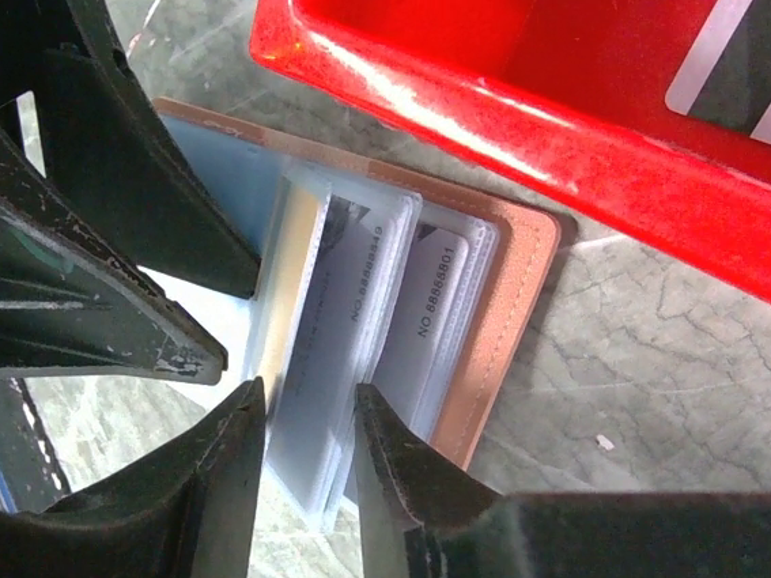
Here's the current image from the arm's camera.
> If the robot turned its wrist camera as little as possible so that the dark strip at (744, 80) ended up dead centre, would it turn right or left?
right
> If the camera turned toward the dark strip at (744, 80) and badly overshot, from which edge of the view would the dark strip at (744, 80) leave, left or right?
left
